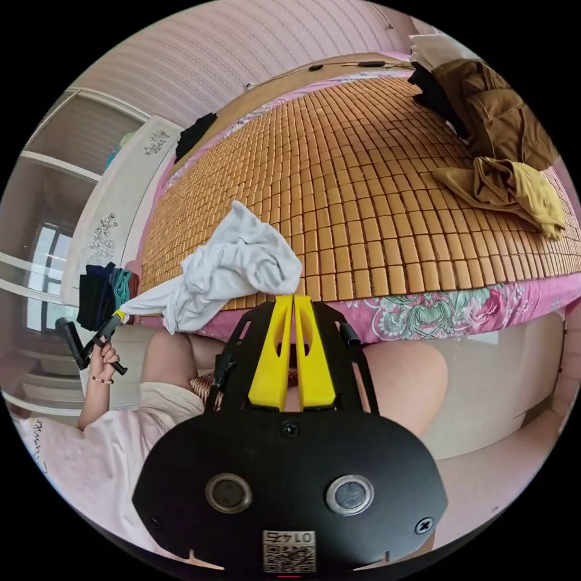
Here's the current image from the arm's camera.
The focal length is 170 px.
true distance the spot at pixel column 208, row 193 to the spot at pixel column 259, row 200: 31cm.
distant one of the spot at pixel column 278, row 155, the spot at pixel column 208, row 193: The spot at pixel column 208, row 193.
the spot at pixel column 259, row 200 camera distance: 37cm.
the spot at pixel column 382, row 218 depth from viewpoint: 23cm.
